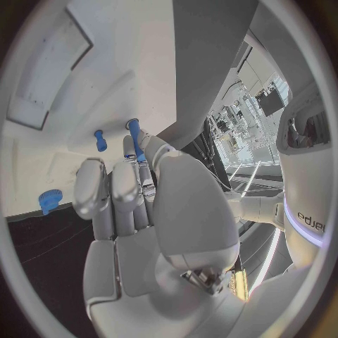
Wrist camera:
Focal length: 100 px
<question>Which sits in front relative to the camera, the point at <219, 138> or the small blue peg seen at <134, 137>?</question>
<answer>The small blue peg seen at <134, 137>, I think.</answer>
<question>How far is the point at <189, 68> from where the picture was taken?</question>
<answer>4.0in, roughly.</answer>
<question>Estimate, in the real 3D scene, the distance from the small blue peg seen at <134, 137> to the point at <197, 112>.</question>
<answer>I get 8.4in.</answer>
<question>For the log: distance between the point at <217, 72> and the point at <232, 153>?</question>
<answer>Around 150.1in, point to point.</answer>
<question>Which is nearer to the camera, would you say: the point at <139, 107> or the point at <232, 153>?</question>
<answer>The point at <139, 107>, I think.</answer>
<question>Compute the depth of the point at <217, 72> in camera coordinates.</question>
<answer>Somewhere near 5.2in.</answer>
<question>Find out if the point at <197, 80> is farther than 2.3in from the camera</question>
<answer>Yes.</answer>
